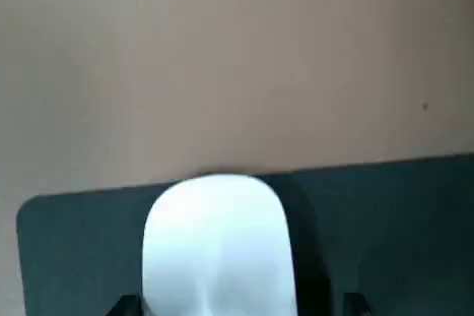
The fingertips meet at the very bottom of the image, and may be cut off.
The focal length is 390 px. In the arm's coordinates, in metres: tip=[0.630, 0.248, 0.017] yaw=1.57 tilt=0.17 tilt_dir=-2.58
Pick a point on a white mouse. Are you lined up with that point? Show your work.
White mouse: pixel (220, 275)
Going straight down, the gripper lands at: (245, 302)
Error right in the picture ≈ -0.006 m
Error up in the picture ≈ 0.014 m
Picture right, in the arm's axes = (cos(yaw), sin(yaw)) = (cos(1.57), sin(1.57)) = (0.001, 1.000)
Picture up, in the arm's axes = (-sin(yaw), cos(yaw)) = (-1.000, 0.001)
Move = error right × picture right + error up × picture up = -0.006 × (0.001, 1.000) + 0.014 × (-1.000, 0.001) = (-0.014, -0.006) m
New position = tip + move = (0.630, 0.248) + (-0.014, -0.006) = (0.616, 0.242) m
Length of the move = √((-0.014)² + (-0.006)²) = 0.015 m
Lined up (within 0.02 m)? 0.015 < 0.02, so yes
